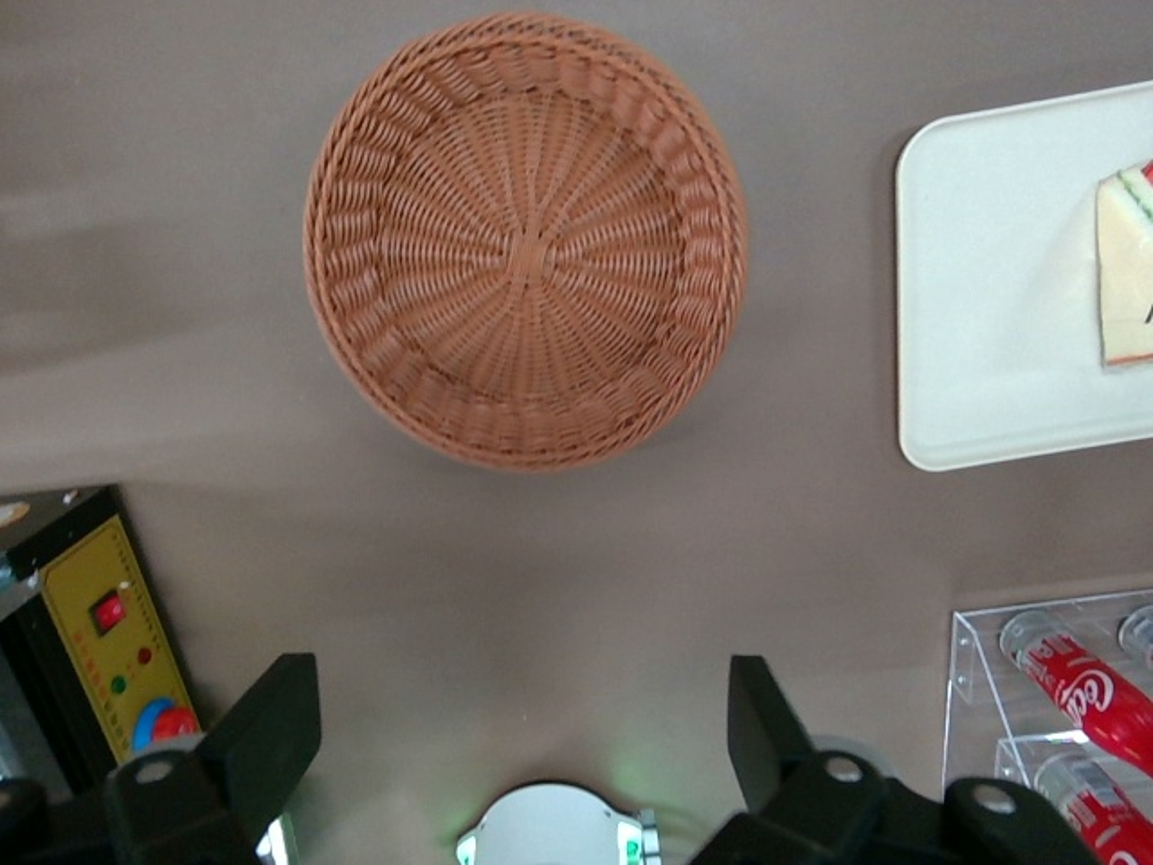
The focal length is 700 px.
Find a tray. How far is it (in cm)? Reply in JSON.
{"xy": [991, 271], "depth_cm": 52.1}
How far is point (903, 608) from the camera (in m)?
0.625
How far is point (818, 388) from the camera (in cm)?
55.3
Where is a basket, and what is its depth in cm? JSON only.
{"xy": [525, 240], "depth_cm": 50.1}
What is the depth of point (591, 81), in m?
0.447
